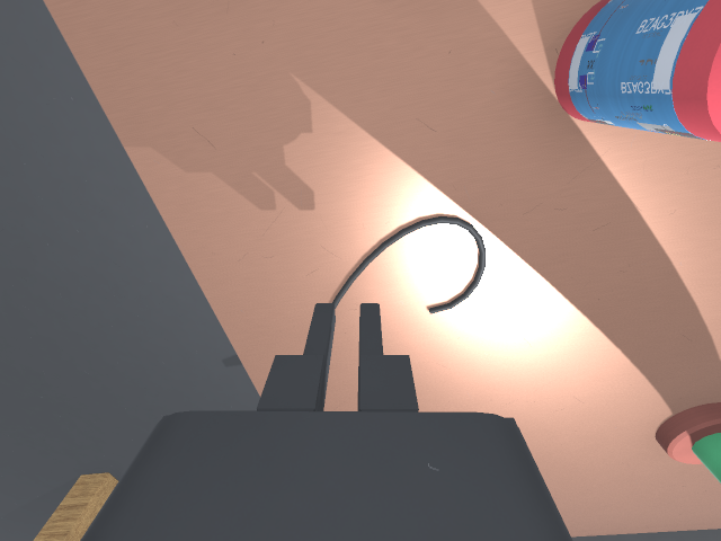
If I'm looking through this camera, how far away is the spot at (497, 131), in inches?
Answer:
7.8 inches or so.
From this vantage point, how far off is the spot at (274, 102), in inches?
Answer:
7.5 inches from the camera.
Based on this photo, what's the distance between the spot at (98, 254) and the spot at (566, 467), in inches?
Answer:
Around 54.1 inches.
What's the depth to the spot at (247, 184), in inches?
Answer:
8.6 inches from the camera.
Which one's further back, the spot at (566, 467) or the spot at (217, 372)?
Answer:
The spot at (217, 372), by depth.
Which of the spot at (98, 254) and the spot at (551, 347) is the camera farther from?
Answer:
The spot at (98, 254) lies farther out.
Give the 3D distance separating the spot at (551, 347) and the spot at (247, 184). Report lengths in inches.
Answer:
Around 12.1 inches.
